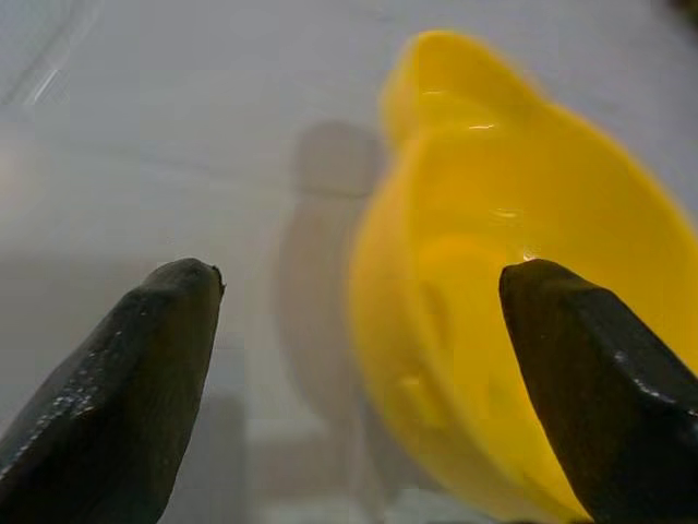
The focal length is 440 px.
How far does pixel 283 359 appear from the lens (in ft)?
0.393

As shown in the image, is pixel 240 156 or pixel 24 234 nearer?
pixel 24 234

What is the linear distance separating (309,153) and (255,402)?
8.4 cm

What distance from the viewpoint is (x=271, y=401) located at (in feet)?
0.375

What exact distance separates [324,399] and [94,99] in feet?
0.369

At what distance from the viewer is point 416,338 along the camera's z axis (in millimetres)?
95

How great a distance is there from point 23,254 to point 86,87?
5.7 cm

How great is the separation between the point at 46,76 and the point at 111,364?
4.49 inches

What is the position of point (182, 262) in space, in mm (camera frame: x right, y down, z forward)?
(-35, 1, 95)

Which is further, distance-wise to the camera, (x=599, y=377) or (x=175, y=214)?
(x=175, y=214)

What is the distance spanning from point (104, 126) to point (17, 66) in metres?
0.030

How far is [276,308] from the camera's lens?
0.411 ft

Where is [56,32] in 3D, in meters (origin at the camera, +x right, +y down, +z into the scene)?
(-0.092, -0.071, 0.139)

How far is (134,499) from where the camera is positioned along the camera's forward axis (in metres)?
0.062

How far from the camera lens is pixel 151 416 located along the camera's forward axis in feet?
0.215

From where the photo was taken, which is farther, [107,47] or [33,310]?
[107,47]

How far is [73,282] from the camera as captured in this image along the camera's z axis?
4.30 inches

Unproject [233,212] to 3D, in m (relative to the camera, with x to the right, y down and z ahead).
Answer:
(-0.034, -0.013, 0.134)

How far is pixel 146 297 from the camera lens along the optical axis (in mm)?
71

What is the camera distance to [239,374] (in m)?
0.114

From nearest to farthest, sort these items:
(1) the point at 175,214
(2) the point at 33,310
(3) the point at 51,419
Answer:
(3) the point at 51,419, (2) the point at 33,310, (1) the point at 175,214

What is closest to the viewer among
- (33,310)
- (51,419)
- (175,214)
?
(51,419)
